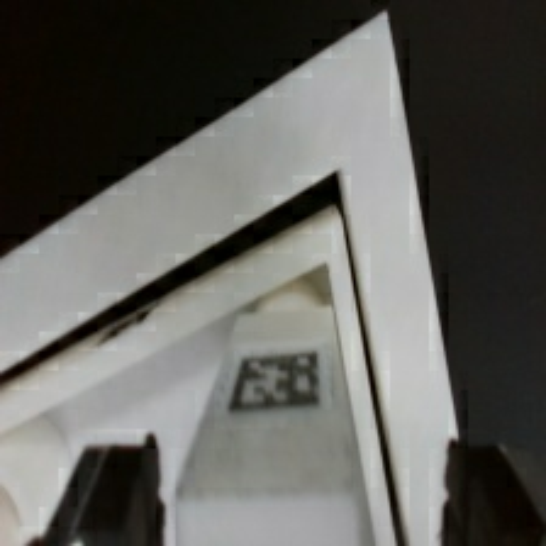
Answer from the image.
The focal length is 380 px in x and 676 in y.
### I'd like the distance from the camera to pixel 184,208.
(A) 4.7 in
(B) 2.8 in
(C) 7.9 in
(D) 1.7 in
A

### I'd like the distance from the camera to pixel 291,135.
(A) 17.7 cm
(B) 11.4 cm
B

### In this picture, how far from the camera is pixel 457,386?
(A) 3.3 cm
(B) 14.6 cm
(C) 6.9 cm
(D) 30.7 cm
B

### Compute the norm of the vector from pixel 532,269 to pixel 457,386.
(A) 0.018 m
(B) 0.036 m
B

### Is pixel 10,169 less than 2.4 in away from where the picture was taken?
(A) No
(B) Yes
A

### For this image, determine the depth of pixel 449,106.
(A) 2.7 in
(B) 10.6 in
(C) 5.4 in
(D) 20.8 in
C

